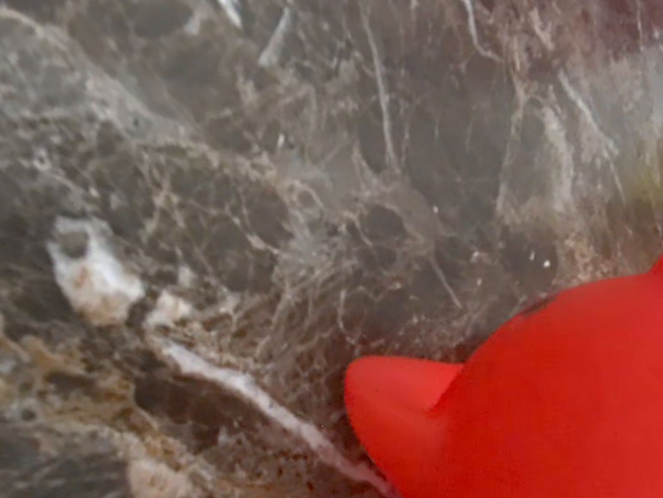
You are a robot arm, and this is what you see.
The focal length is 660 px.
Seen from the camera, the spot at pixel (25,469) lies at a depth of 9.1 centimeters.
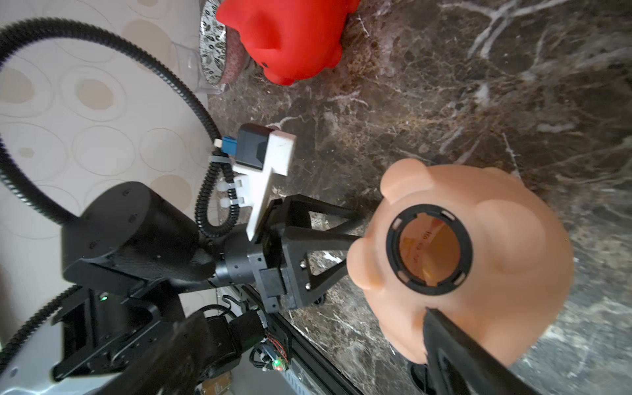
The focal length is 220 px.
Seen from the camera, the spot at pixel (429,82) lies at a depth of 18.9 centimeters.
